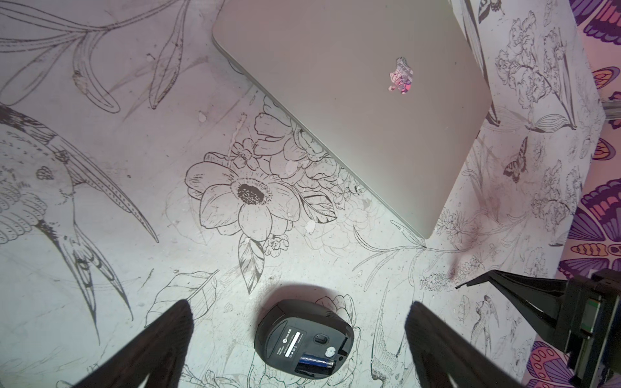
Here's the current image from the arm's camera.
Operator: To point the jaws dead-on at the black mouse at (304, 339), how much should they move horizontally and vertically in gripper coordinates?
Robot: 4 mm to the right, then 108 mm down
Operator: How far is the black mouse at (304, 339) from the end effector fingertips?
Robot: 120 mm
